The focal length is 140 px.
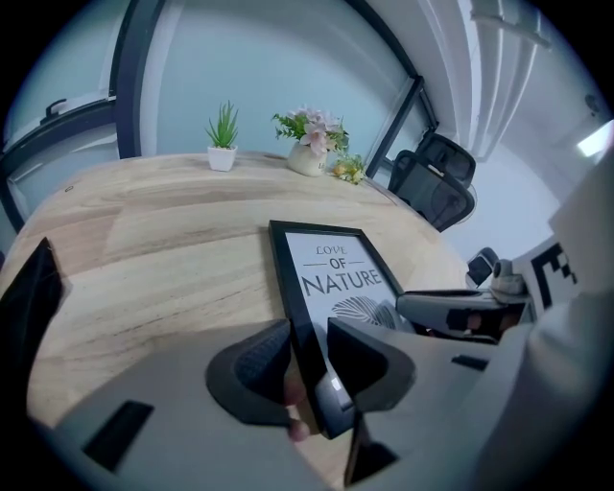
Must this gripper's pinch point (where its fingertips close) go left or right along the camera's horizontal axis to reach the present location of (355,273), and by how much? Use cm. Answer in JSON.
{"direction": "right", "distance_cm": 4.6}

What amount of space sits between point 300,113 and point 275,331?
0.41 metres

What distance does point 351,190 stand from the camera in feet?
1.44

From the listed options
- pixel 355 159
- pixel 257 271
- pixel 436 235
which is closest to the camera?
pixel 257 271

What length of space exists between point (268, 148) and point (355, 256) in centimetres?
82.7

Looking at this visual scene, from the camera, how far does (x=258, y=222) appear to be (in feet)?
0.58

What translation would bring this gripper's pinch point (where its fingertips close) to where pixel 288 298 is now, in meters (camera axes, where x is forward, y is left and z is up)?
(0.001, 0.025, 0.011)

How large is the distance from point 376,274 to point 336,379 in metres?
0.13

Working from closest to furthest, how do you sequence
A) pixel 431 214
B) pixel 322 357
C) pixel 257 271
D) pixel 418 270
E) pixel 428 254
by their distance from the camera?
1. pixel 322 357
2. pixel 257 271
3. pixel 418 270
4. pixel 428 254
5. pixel 431 214

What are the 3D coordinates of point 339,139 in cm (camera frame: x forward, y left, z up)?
(35.5, -8.6, 30.8)

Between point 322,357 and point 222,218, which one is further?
point 222,218

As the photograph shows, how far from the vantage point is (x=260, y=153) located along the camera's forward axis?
0.41m

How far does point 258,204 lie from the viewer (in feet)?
0.67

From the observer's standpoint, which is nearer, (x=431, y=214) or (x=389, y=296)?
(x=389, y=296)

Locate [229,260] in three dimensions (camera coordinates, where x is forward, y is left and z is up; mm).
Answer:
(126, 75, -13)

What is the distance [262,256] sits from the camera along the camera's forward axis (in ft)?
0.47

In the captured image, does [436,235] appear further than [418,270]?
Yes

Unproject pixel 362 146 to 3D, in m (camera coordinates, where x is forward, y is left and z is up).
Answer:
(1.027, -0.443, 0.841)

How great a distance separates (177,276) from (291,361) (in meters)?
0.11

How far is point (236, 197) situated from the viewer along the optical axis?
200 mm

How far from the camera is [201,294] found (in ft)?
0.31

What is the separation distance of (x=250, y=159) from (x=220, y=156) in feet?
0.45

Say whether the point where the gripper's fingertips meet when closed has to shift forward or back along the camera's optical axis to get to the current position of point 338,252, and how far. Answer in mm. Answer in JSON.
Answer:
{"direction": "forward", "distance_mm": 69}

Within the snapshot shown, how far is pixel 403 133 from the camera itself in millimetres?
1090

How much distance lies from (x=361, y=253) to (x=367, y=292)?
0.06 m

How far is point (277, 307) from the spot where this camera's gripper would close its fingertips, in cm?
3.4

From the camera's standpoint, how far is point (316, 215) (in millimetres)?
241
